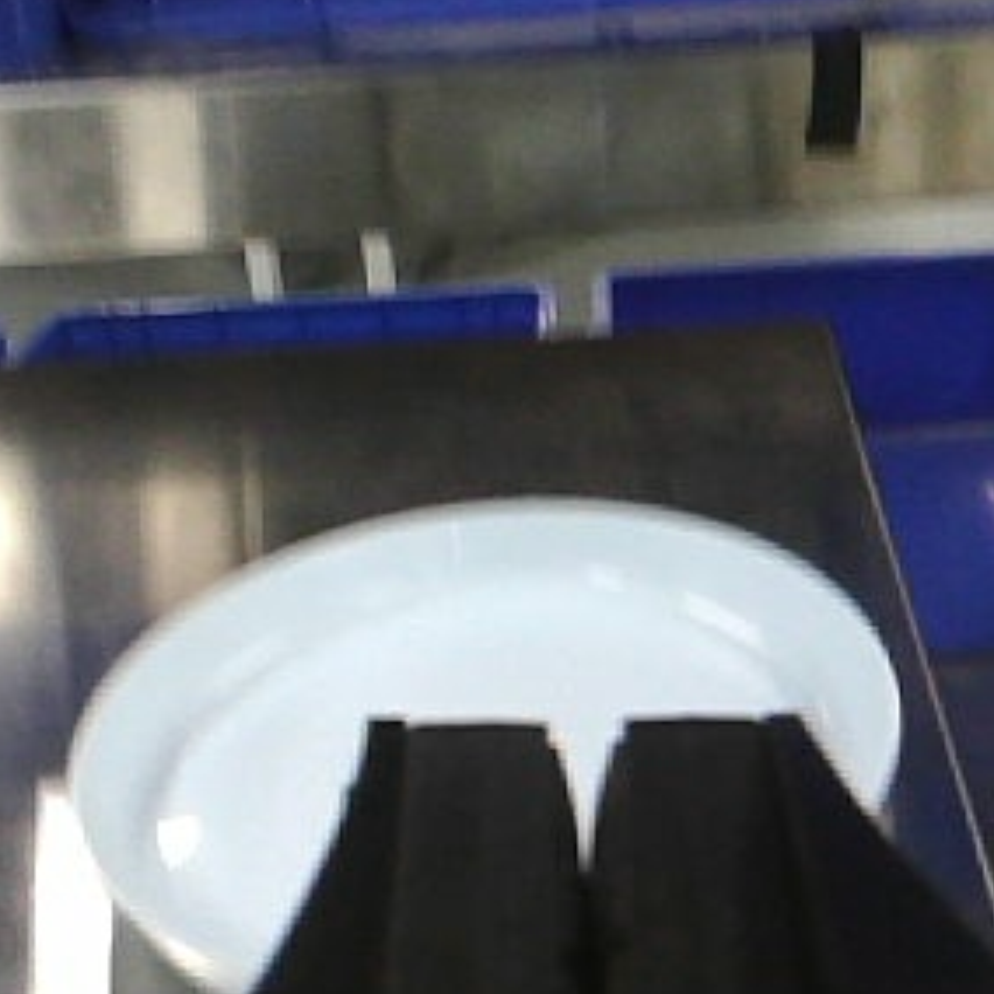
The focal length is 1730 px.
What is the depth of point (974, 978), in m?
0.087
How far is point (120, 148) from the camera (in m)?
0.602
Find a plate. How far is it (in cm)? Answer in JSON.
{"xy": [582, 617], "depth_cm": 44.5}
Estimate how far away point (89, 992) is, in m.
0.342
